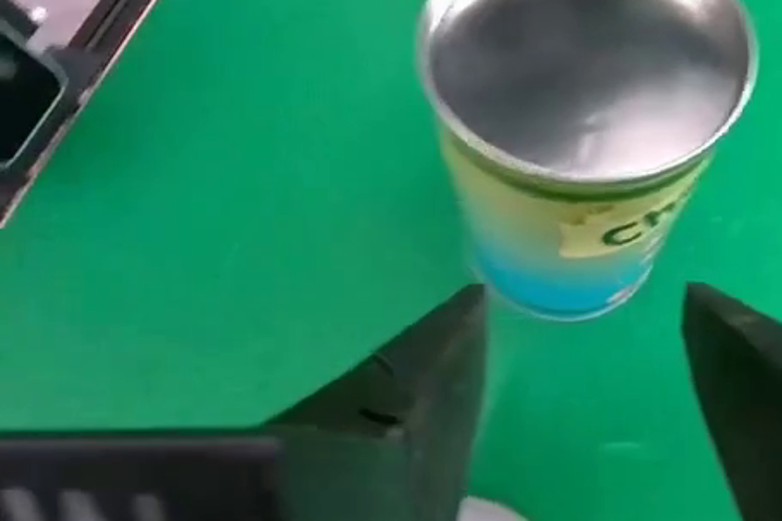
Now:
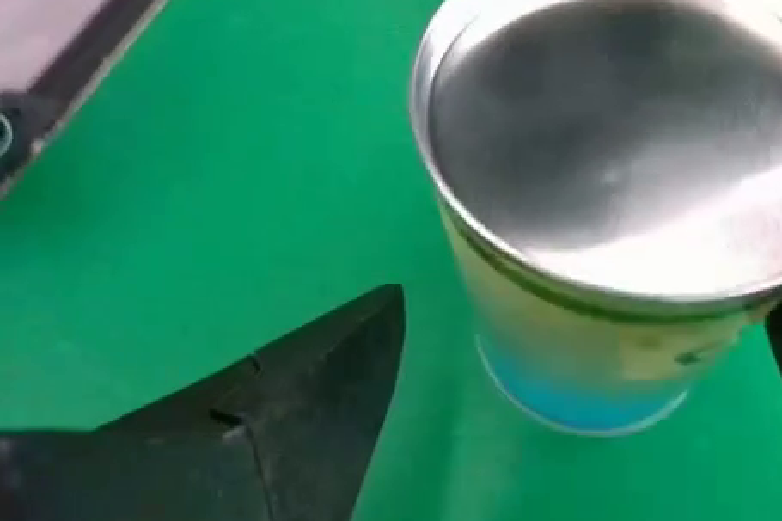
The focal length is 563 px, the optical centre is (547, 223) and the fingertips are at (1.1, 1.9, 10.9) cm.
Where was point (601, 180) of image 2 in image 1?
[565, 114]
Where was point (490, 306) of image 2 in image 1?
[491, 216]
